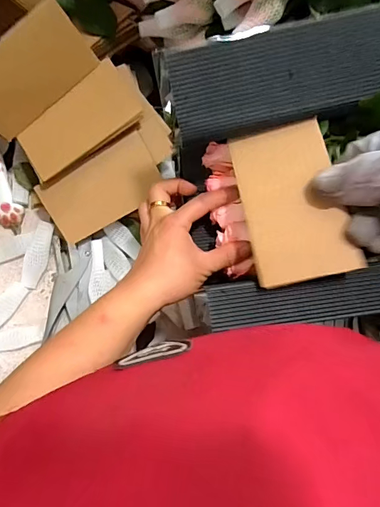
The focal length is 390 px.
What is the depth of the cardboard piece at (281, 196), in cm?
32.8
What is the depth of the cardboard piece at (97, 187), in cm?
46.8
